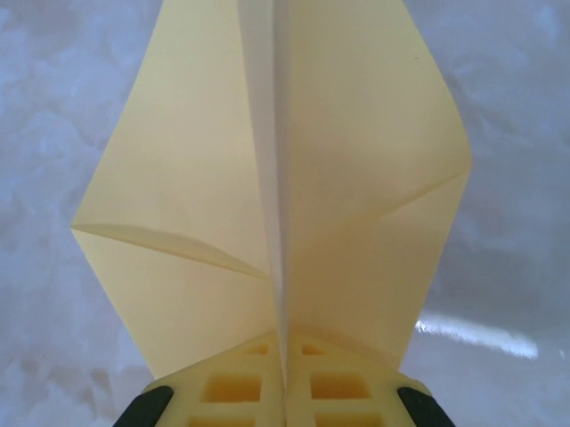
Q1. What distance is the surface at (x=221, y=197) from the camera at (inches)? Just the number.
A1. 6.7

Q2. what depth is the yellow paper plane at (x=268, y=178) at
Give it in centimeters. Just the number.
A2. 16.7

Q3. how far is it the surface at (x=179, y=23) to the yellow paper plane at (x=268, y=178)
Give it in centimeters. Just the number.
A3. 9.8

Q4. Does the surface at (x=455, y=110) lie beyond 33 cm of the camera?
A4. nope

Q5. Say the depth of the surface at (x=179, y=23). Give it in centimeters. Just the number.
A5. 18.4

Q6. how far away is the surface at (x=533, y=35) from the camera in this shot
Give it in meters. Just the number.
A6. 0.167

